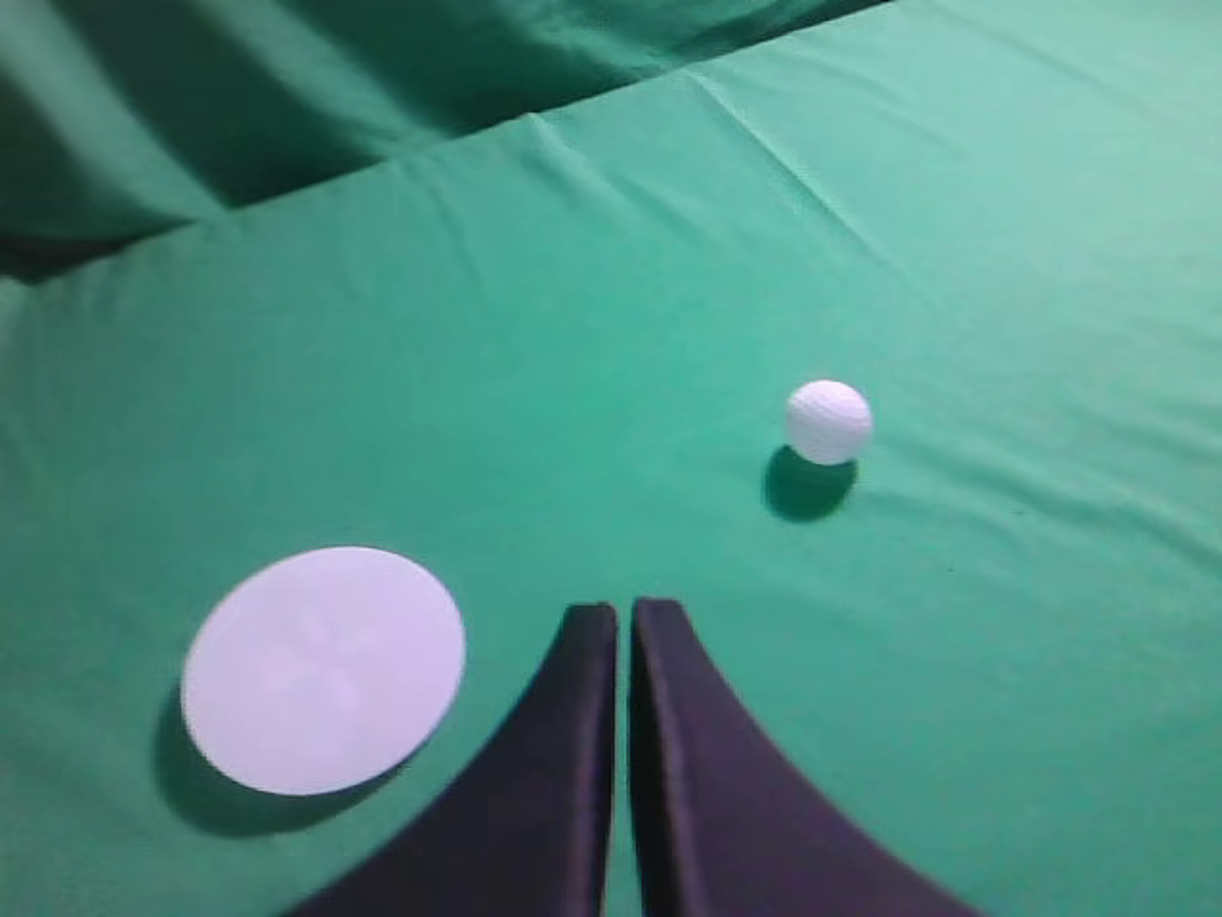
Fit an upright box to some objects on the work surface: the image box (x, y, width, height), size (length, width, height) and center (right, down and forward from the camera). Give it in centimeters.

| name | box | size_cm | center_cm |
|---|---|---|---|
| white ball | [787, 380, 86, 86] | [3.6, 2.7, 4.1] | [10.3, -1.1, 44.2] |

